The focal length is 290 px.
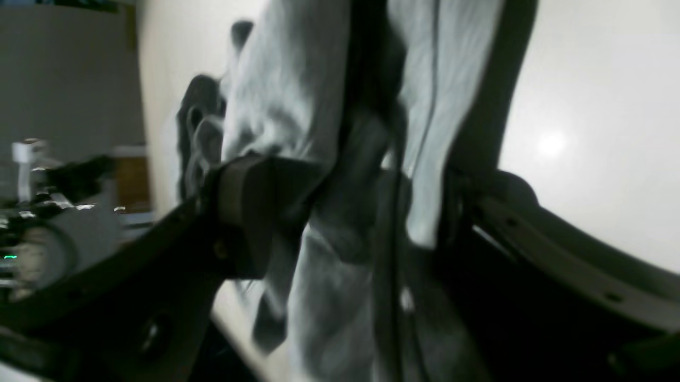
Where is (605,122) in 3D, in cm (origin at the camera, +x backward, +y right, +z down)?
(-7.1, 6.5, -1.7)

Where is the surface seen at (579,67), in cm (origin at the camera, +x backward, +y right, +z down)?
(-7.3, 6.1, -3.2)

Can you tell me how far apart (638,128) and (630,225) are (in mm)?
23

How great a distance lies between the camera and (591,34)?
0.07m

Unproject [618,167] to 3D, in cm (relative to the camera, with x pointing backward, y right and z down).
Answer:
(-7.0, 6.8, -0.6)

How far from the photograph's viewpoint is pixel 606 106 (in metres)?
0.07

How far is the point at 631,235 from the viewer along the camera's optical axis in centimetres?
7.0

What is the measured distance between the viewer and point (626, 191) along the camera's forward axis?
0.228 ft

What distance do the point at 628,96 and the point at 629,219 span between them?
0.096ft

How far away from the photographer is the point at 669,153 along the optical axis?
0.205ft

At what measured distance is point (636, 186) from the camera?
2.68 inches

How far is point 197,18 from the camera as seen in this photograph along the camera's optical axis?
12.18 inches

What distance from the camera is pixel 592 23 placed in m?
0.07

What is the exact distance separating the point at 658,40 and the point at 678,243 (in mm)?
45

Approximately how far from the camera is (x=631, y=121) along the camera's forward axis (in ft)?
0.22
